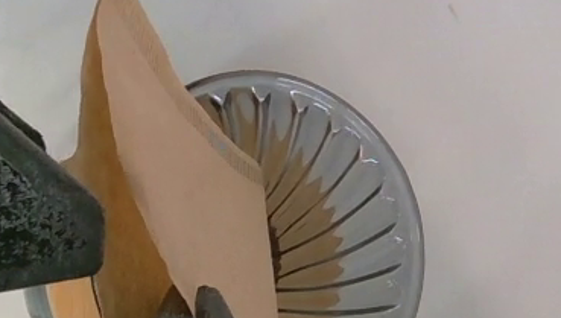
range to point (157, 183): 142 millimeters
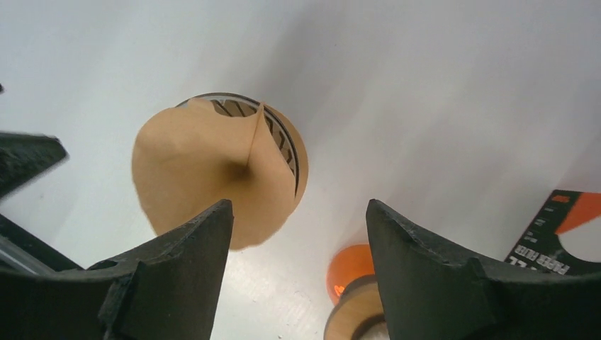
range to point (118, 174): 382 millimeters
